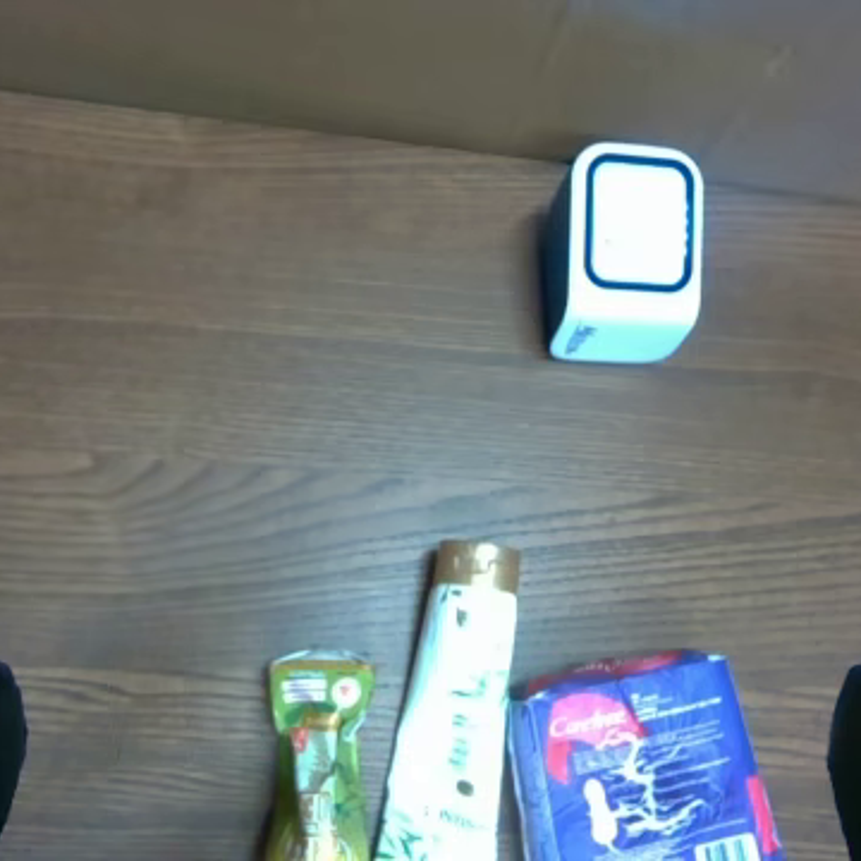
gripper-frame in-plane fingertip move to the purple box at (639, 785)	11.4 centimeters to the right, 26.6 centimeters down.
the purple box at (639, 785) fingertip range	35.5 centimeters.
